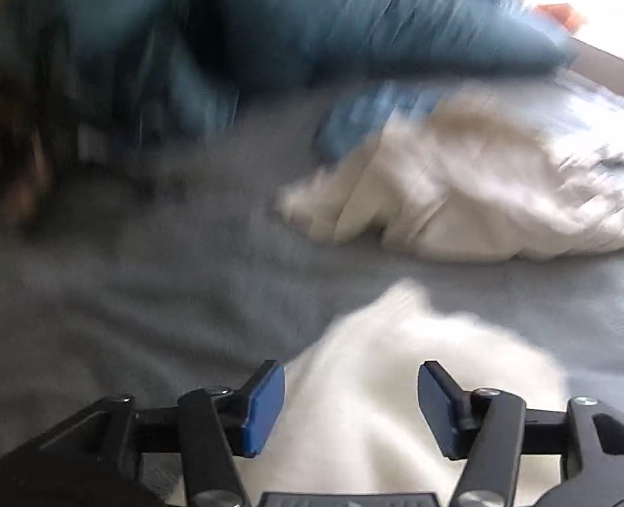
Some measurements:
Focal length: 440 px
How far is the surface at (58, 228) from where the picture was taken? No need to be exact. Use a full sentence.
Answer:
Relative to the camera, the surface at (58, 228) sits at a depth of 397 mm.
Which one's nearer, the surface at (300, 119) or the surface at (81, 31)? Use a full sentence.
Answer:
In the comparison between the surface at (300, 119) and the surface at (81, 31), the closer to the camera is the surface at (81, 31).
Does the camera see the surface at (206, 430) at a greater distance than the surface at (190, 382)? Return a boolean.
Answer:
False
